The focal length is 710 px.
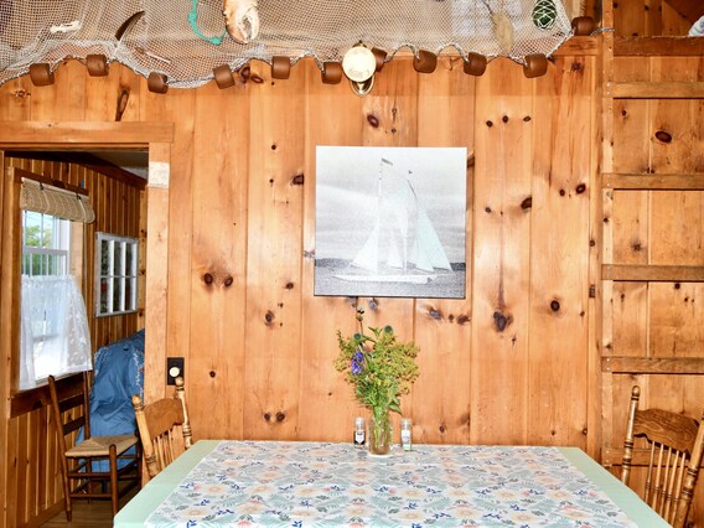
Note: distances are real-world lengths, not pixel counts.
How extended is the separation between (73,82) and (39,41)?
336 millimetres

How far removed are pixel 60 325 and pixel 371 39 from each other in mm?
2789

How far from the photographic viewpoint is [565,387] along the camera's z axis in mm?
2524

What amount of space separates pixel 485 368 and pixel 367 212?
70cm

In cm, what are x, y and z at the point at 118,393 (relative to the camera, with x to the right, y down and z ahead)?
(-146, 81, 440)

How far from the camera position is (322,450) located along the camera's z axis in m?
2.34

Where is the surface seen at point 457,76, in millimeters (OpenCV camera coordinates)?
(384, -681, 2562)

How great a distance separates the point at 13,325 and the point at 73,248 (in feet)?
3.54

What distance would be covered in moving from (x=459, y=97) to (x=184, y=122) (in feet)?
3.31

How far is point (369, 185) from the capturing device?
8.29 feet

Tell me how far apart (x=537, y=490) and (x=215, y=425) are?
1.18 meters

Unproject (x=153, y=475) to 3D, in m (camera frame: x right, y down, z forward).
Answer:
(-0.59, 0.63, 2.09)

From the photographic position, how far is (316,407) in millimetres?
2544

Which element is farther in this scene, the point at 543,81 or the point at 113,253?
the point at 113,253

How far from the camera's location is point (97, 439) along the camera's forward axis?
4108 millimetres

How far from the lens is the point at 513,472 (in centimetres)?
211

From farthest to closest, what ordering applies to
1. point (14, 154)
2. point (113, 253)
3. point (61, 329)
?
point (113, 253) > point (61, 329) > point (14, 154)

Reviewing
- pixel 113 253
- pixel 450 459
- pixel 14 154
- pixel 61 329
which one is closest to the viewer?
pixel 450 459

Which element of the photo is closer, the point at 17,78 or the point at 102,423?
the point at 17,78

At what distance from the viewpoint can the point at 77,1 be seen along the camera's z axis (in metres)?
2.21

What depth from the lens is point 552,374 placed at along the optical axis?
253 cm

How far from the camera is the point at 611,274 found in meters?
2.39

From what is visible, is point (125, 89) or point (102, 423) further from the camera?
point (102, 423)
